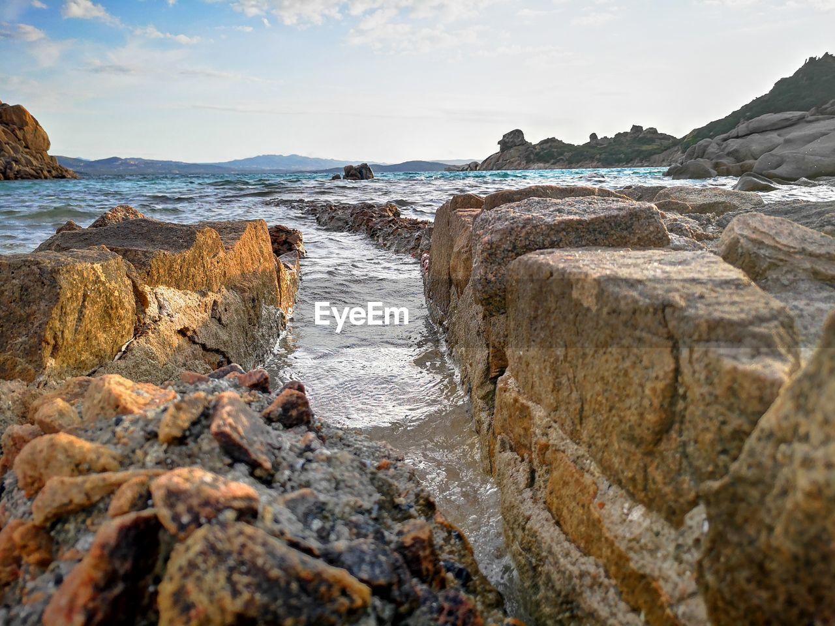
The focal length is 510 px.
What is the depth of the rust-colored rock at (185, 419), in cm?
47.5
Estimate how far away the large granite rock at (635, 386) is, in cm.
40.8
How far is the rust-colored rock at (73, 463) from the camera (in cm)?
44.6
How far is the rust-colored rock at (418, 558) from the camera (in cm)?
46.1
